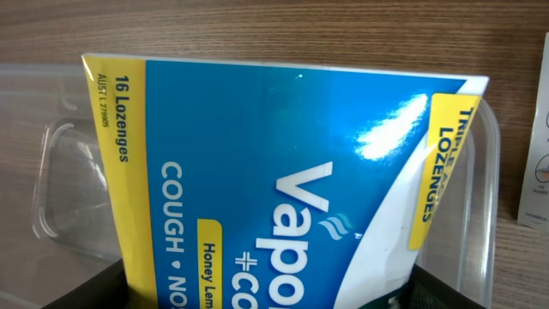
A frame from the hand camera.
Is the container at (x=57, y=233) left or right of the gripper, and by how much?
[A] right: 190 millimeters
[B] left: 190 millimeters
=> [B]
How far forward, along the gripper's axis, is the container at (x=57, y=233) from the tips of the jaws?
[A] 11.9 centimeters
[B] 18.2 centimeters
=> [A]
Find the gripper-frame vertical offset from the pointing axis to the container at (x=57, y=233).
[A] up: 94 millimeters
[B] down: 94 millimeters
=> [B]
